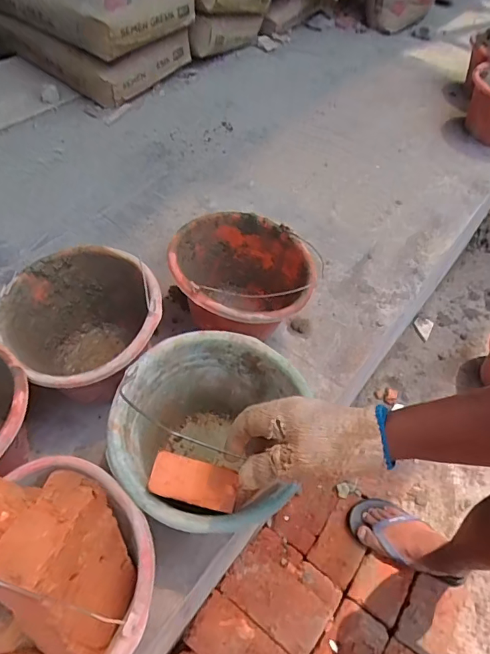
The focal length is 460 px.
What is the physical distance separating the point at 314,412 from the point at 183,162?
94.2cm

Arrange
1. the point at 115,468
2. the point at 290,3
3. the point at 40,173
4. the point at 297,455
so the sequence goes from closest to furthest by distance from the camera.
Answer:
the point at 297,455
the point at 115,468
the point at 40,173
the point at 290,3

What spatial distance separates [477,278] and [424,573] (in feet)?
3.299

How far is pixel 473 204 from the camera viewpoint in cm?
116.3

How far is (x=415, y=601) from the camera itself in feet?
3.139

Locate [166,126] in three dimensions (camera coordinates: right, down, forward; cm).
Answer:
(-21.9, -56.2, 129.7)

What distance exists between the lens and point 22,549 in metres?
0.374

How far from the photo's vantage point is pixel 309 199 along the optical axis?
1134 mm

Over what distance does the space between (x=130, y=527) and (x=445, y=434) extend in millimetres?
358

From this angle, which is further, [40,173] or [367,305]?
[40,173]

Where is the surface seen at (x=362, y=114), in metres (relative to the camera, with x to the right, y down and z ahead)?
(0.369, -0.668, 1.452)

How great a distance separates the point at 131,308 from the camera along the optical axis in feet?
2.778

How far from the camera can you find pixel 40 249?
3.117 feet

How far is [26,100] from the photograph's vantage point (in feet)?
4.035

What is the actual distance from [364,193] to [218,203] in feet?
1.244

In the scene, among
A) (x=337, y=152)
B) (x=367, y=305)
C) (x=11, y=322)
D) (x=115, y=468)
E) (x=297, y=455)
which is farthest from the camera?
(x=337, y=152)

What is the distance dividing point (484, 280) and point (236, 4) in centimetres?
117.2

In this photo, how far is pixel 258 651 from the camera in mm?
847

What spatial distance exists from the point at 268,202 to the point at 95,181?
0.410 m

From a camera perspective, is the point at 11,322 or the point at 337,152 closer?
the point at 11,322

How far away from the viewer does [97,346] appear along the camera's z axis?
2.659ft

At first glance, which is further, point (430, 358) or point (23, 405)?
point (430, 358)

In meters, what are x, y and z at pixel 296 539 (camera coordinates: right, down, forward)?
(0.116, 0.475, 1.029)
